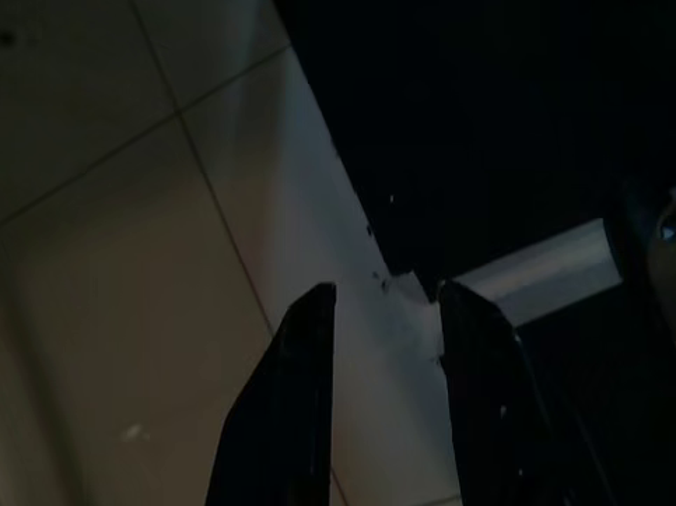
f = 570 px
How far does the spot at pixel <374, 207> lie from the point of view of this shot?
69.3 centimeters.
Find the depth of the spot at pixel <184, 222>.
82.0 centimeters.
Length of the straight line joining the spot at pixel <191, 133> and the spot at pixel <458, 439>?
78.4 centimeters.
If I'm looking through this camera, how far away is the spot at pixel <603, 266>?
55.6 centimeters.
